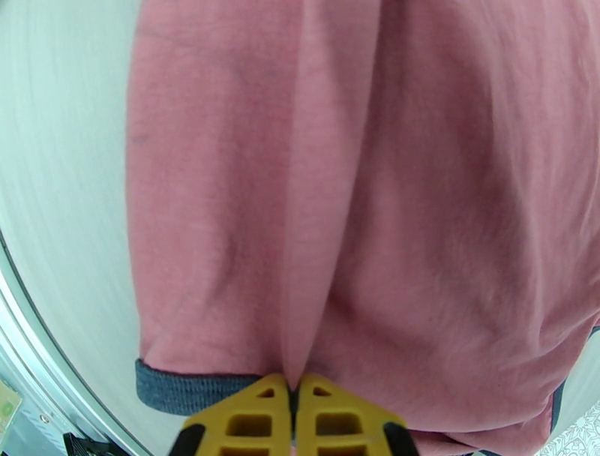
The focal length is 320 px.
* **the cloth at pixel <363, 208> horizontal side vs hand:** right
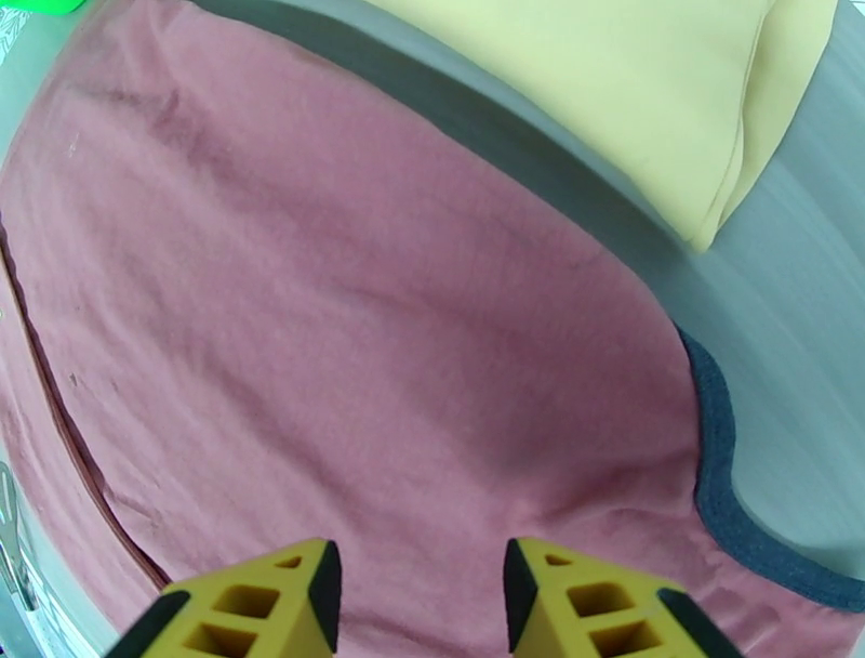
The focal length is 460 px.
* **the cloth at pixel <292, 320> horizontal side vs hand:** left
